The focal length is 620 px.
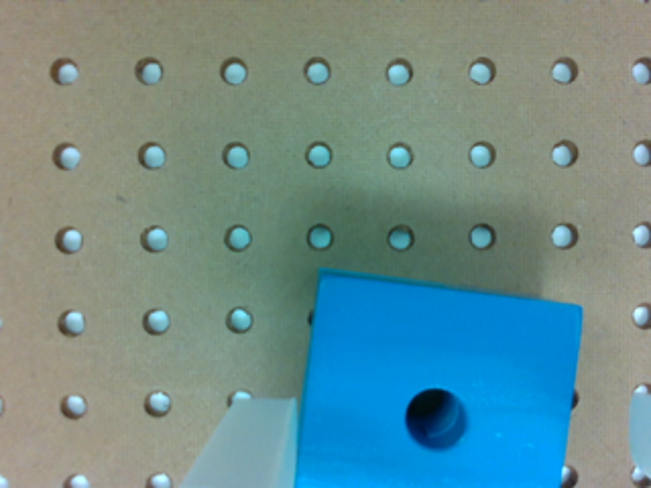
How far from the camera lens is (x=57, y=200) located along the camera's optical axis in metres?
0.19

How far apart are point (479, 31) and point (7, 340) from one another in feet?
0.56

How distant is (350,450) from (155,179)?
9.7 cm

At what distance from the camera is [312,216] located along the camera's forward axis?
192mm

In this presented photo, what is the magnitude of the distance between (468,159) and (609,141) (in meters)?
0.04

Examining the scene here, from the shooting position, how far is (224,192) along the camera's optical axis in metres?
0.19

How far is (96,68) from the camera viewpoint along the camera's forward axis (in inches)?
7.43

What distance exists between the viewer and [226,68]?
0.19 metres

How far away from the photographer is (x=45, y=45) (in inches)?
7.41

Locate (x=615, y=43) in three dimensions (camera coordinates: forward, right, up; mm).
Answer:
(193, 88, 61)

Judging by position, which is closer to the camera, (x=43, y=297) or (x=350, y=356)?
(x=350, y=356)

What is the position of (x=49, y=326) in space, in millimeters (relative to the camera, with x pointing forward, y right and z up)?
(191, -84, -25)

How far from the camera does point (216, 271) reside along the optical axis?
19.2 centimetres

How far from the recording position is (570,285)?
195 mm

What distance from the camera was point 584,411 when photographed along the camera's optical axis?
19.7cm

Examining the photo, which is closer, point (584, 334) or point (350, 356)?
point (350, 356)

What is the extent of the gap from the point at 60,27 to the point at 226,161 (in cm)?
6.3

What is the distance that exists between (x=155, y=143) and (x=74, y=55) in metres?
0.04

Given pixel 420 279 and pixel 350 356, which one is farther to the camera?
pixel 420 279

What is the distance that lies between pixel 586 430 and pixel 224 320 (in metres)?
0.12

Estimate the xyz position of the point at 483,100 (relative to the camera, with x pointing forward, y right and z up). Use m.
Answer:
(0.192, 0.048, 0.044)
